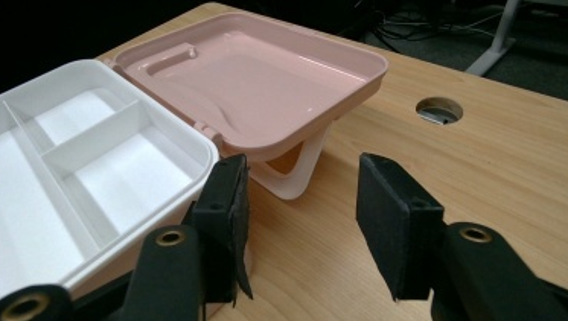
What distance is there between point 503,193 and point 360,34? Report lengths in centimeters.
Roughly 162.1 cm in a straight line.
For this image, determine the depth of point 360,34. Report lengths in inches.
It's roughly 68.6 in from the lens.
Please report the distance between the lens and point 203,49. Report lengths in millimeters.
I'd estimate 361 mm.
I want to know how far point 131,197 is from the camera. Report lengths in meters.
About 0.205 m from the camera.
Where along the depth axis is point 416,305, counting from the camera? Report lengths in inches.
Approximately 9.4 in.
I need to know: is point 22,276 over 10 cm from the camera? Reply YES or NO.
YES
